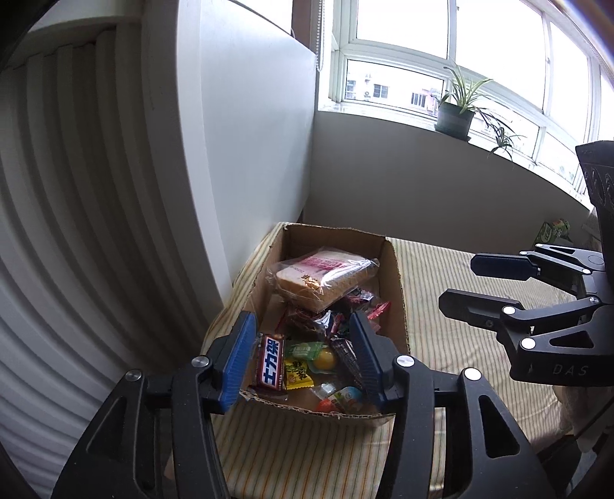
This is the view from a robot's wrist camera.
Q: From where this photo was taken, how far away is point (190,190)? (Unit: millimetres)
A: Estimated at 181 mm.
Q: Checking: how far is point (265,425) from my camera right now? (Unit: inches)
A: About 7.5 in from the camera.
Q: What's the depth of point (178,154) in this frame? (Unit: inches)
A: Approximately 6.4 in.
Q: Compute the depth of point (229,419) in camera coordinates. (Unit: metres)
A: 0.191 m.
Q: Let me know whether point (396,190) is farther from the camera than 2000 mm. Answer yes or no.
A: no
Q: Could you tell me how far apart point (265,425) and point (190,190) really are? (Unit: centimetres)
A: Around 23.3 cm, point to point.
